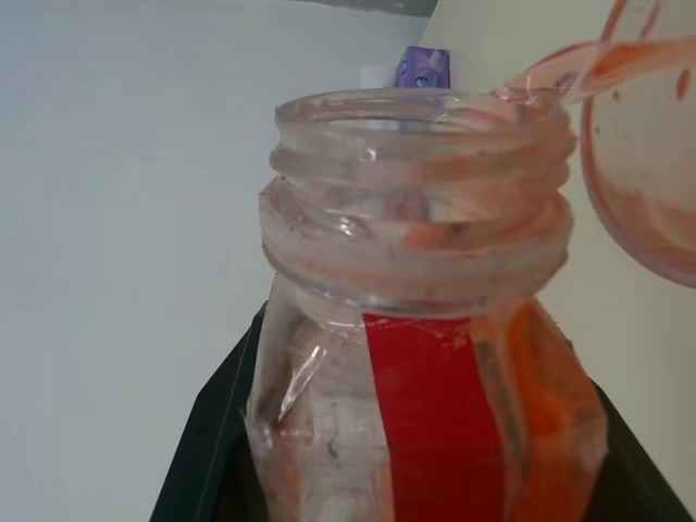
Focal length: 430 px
> Depth reading at point column 643, row 476? Answer in a sentence.
The z-distance from the camera to point column 643, row 476 is 6.4 centimetres.
> Can you tell how far point column 227, row 456 is from the camera? Answer in a sentence.
The distance between the lens and point column 227, row 456 is 6.0 centimetres.
> How far does point column 187, row 447 lie from the point of view of this shot? Answer in a sentence.
Point column 187, row 447 lies at roughly 6.1 centimetres from the camera.
> what depth is point column 398, row 76 at
Answer in a sentence.
Point column 398, row 76 is at a depth of 60.4 centimetres.
> How far back from the lens is point column 220, row 371? Answer in a sentence.
The distance between the lens and point column 220, row 371 is 7.2 centimetres.
